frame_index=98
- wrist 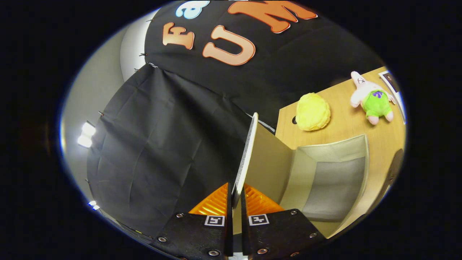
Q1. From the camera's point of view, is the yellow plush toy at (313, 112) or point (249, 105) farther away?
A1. point (249, 105)

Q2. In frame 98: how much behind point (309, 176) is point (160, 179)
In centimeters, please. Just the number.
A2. 37.5

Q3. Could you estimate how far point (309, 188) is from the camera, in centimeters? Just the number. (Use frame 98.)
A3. 29.8

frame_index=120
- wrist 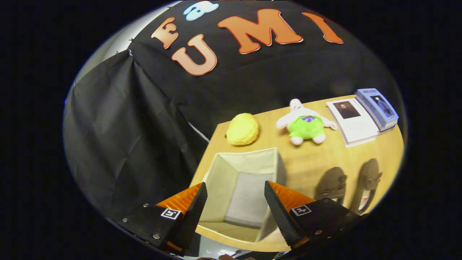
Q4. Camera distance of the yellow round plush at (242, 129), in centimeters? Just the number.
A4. 50.6

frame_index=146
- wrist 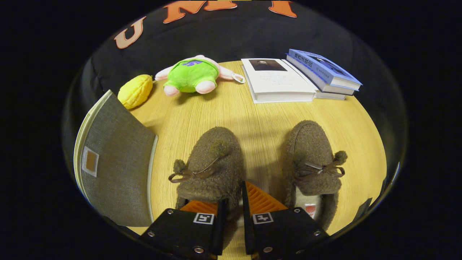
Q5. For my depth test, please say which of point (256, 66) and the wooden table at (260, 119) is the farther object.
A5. point (256, 66)

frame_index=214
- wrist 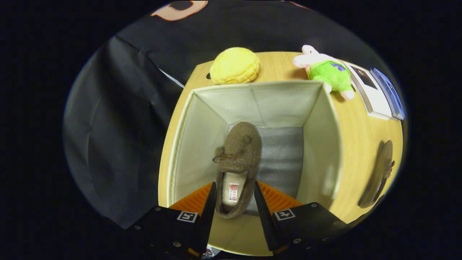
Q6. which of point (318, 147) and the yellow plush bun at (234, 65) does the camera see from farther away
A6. yellow plush bun at (234, 65)

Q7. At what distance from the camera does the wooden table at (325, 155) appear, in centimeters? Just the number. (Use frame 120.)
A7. 32.4

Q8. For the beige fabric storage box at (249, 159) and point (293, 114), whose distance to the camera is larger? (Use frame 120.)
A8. point (293, 114)

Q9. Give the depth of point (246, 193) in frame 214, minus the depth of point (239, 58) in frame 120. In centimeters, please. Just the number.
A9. -31.7

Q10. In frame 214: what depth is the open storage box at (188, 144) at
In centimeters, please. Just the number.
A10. 16.4

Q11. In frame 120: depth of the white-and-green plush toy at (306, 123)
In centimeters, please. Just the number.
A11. 34.8

